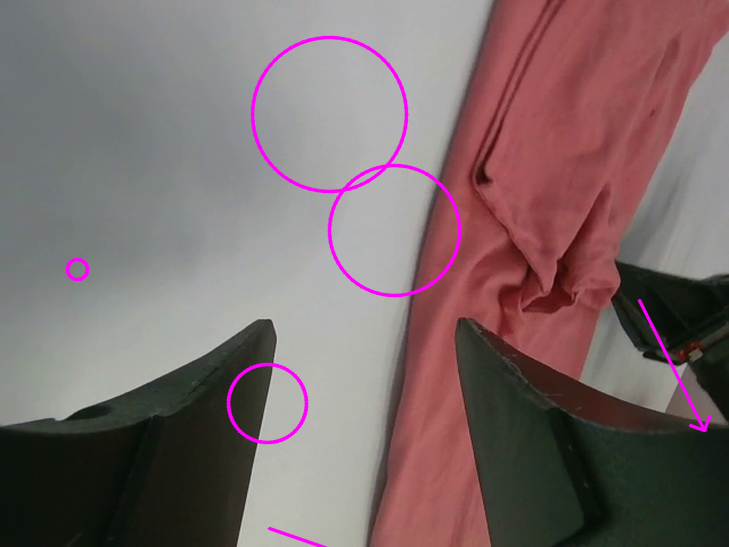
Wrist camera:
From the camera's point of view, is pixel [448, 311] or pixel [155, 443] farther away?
pixel [448, 311]
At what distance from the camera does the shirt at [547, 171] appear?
about 28.0 centimetres
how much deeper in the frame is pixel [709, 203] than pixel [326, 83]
about 36.0 centimetres
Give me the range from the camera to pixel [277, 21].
about 15.0 centimetres
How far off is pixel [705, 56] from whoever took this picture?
about 36.8 centimetres
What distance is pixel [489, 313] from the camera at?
about 28.4 centimetres
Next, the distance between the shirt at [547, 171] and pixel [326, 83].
about 17.2 centimetres
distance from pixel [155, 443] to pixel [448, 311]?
about 19.9 centimetres
